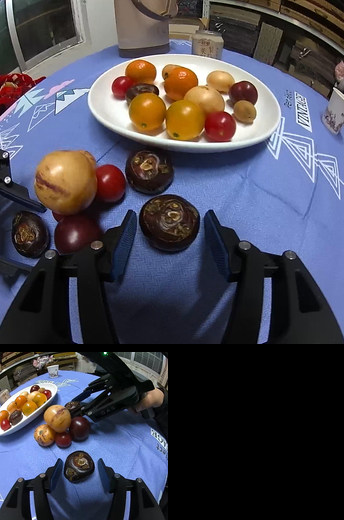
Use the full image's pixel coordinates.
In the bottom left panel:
Operator: From the camera, how far is the dark plum near (79, 428)? No need to be exact.
Robot: 12 cm
Operator: Calculate the distance from the spot at pixel (109, 443) to the red tomato near (62, 439). No need to be exact.
Robot: 8 cm
Operator: Find the depth of the pale striped fruit near (57, 418). No need to be exact.
Robot: 9 cm
Operator: how far away is the red tomato near (62, 439) from the camera in this shot
No need to be exact.
Robot: 12 cm
Operator: Camera distance of the spot at pixel (137, 389)? No need to be exact.
Robot: 8 cm
Operator: Depth to the spot at pixel (32, 473), please. No need to be exact.
Robot: 10 cm
Operator: The spot at pixel (86, 486) and the spot at pixel (105, 456): which of them is farther from the lens?
Robot: the spot at pixel (105, 456)
Operator: How far is the pale striped fruit near (57, 418) located from the dark plum near (79, 428)? No need to be exact.
Robot: 4 cm
